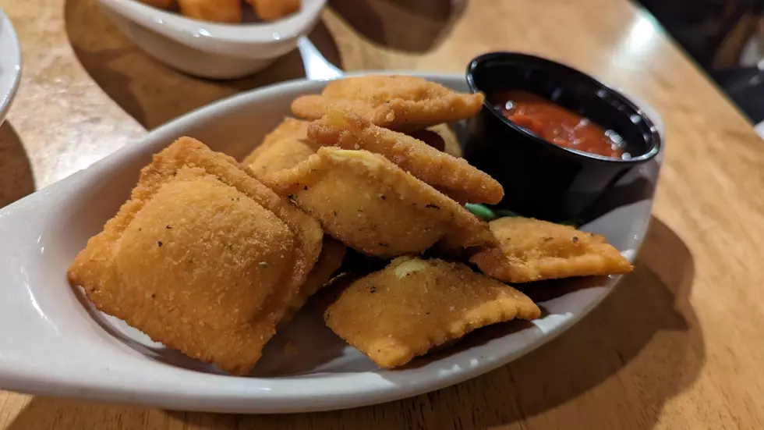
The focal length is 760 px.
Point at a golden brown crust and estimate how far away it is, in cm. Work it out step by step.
Position in the image: (201, 257)
Edge pixels: (89, 243), (309, 271)
Apparent span = √((309 - 89)² + (271 - 243)²) = 222 px
Real span ≈ 5.6 cm
Distance from the camera = focal length × real span / apparent span = 760 × 5.6 / 222 = 19.2 cm
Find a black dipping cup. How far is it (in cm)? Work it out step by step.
Position in the image: (545, 160)
Edge pixels: (467, 80), (624, 172)
Apparent span = √((624 - 467)² + (172 - 80)²) = 182 px
Real span ≈ 6.0 cm
Distance from the camera = focal length × real span / apparent span = 760 × 6.0 / 182 = 25.1 cm
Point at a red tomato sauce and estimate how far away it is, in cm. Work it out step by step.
Position in the image: (558, 123)
Edge pixels: (494, 97), (622, 151)
Apparent span = √((622 - 494)² + (151 - 97)²) = 139 px
Real span ≈ 4.8 cm
Distance from the camera = focal length × real span / apparent span = 760 × 4.8 / 139 = 26.2 cm
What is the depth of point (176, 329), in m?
0.189
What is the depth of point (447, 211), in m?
0.200
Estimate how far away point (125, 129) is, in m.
0.259
